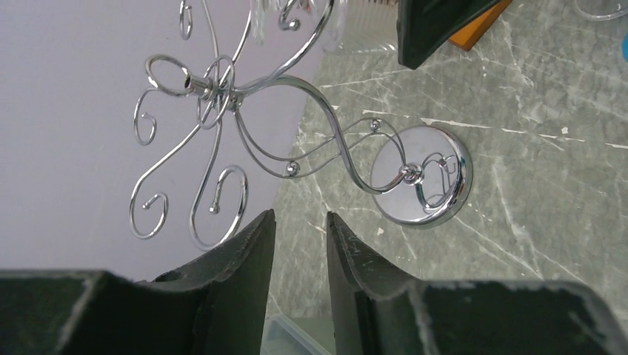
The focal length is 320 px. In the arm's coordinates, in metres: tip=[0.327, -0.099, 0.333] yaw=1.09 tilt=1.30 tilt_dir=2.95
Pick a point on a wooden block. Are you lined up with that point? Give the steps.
Wooden block: at (472, 33)
Spot straight below the gripper: (507, 253)
Error right in the image ≈ 0.008 m, after correcting for the viewing angle (in raw pixels, the point is left of the landing spot)
Error up in the image ≈ 0.284 m
Image right, in the arm's axes = (cos(yaw), sin(yaw)) = (cos(1.09), sin(1.09)) = (0.462, 0.887)
Image up, in the arm's axes = (-sin(yaw), cos(yaw)) = (-0.887, 0.462)
Move = error right × image right + error up × image up = 0.008 × (0.462, 0.887) + 0.284 × (-0.887, 0.462) = (-0.248, 0.138) m
Target = tip + move = (0.327, -0.099) + (-0.248, 0.138) = (0.079, 0.039) m
Length of the move = √((-0.248)² + 0.138²) = 0.284 m
Lined up (within 0.02 m)? 0.284 ≥ 0.02, so no
